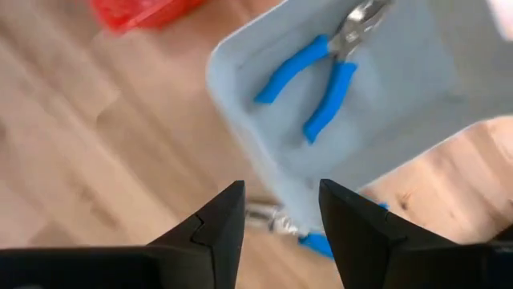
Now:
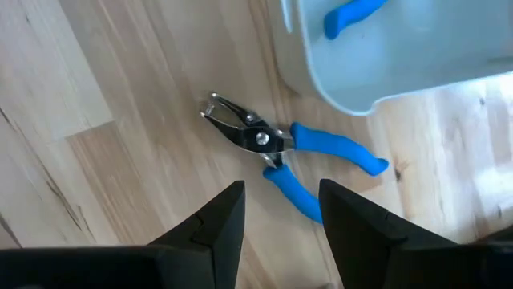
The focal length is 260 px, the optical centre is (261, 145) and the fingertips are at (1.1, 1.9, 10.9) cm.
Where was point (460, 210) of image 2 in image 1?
[471, 214]
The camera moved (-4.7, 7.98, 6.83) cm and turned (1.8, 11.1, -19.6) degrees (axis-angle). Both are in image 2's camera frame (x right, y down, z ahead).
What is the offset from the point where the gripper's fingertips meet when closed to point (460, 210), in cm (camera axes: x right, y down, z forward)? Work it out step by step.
In image 1: (471, 214)
Lens distortion: small
Without the rotation = (471, 214) rotated by (-1.8, -11.1, 19.6) degrees = (370, 266)
Shift in x = 370 − 460 = -90 px
Pixels from centre = 370 − 261 = 109 px
Depth = (focal length × move right − pixels from centre × move ahead) / shift = (260 × (-4.7) − 109 × 6.83) / (-90) = (-1222 − 744.47) / (-90) = -1966.47 / (-90) = 21.8 cm
Right of the camera ≈ 16.9 cm
Down from the camera ≈ 5.5 cm
From the fingertips = (right, down, depth) − fingertips = (16.9, 5.5, 21.8) − (1.1, 1.9, 10.9) = (15.8, 3.6, 10.9) cm
Between the fingers? no
